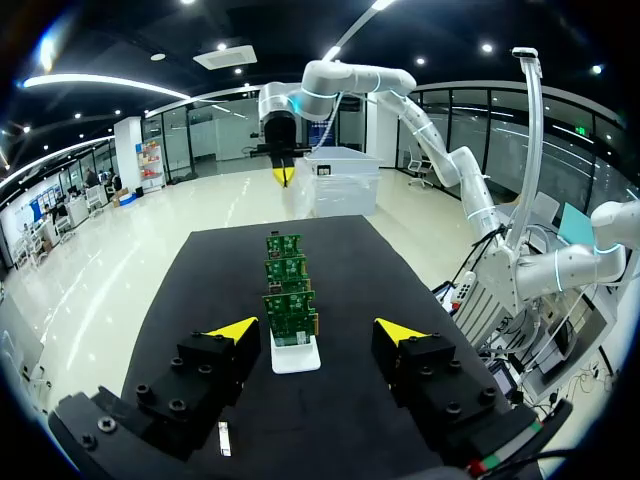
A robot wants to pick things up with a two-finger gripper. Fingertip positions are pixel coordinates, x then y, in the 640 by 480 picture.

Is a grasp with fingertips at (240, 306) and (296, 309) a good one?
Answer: No

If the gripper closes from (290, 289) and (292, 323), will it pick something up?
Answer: Yes

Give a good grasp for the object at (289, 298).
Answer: [[260, 313], [319, 300]]

